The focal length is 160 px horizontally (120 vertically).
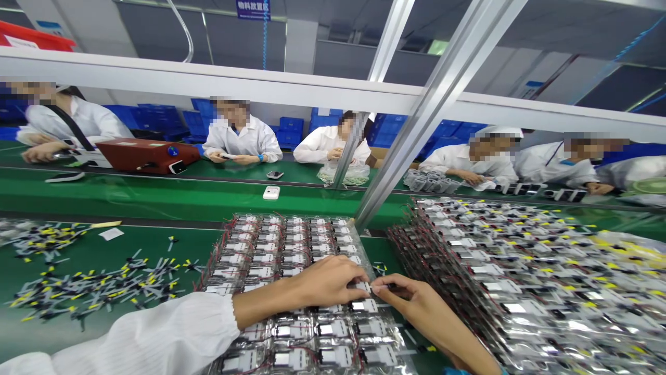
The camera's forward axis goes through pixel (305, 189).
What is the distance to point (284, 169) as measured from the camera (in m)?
1.054

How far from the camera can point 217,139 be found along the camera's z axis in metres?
1.005

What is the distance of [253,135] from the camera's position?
3.288 feet

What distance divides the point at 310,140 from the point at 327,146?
12.4 cm

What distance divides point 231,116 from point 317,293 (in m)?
1.040

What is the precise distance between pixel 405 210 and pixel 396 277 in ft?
0.861

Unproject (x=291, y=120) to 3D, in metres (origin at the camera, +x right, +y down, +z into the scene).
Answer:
(-0.306, -1.969, 3.515)

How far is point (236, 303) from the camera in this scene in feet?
0.674

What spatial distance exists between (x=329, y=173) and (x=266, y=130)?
0.523 m

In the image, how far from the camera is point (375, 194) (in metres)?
0.396

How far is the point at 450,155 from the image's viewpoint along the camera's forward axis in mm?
1215

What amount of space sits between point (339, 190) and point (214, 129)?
864 mm

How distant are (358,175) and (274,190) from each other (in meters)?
0.451

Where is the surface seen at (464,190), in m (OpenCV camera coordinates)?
(1.069, 0.000, 1.097)

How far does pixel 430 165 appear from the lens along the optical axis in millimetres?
1238

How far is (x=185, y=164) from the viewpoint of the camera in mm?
870

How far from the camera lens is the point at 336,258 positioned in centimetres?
27.0

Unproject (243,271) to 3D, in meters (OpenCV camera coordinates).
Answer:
(-0.111, 0.194, 0.294)
